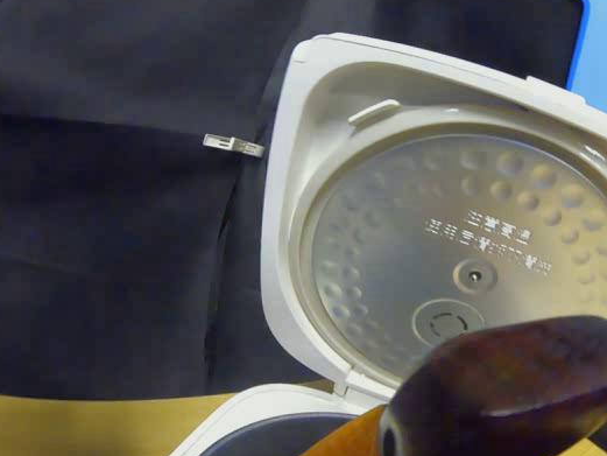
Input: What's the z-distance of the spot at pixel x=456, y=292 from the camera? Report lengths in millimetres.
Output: 176
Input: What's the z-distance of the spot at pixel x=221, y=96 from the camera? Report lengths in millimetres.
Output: 544
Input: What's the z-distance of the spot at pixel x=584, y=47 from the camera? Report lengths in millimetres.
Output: 224
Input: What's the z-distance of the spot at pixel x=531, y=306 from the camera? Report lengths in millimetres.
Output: 157
